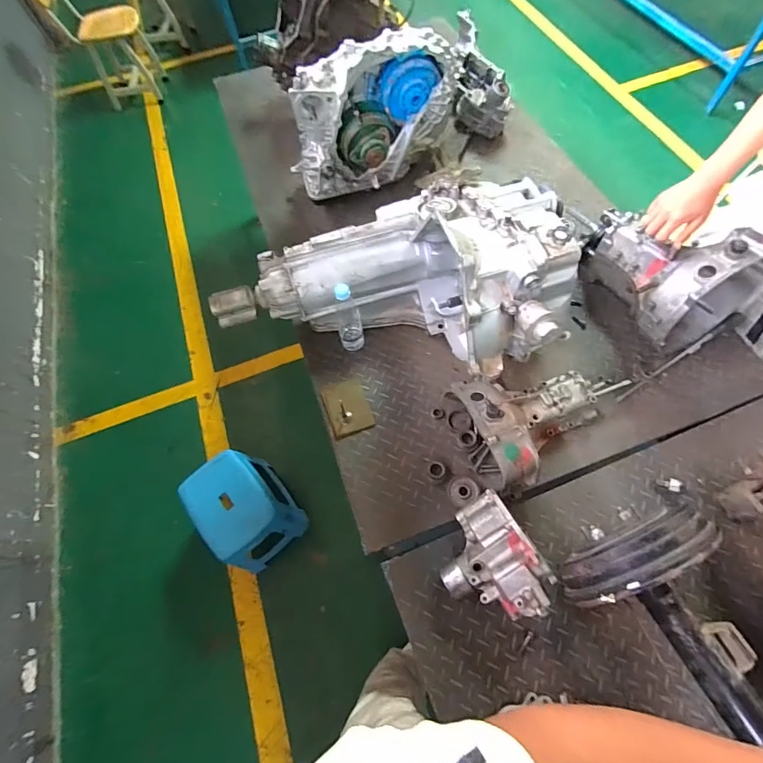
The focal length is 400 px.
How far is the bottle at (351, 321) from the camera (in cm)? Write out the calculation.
Edge pixels: (342, 282), (354, 351)
True size: about 17.8 cm
Size in the image = sqrt((354 - 342)^2 + (351 - 282)^2) = 70 px
Depth = focal length * true size / size in the image = 400 * 17.8 / 70 = 101.7 cm
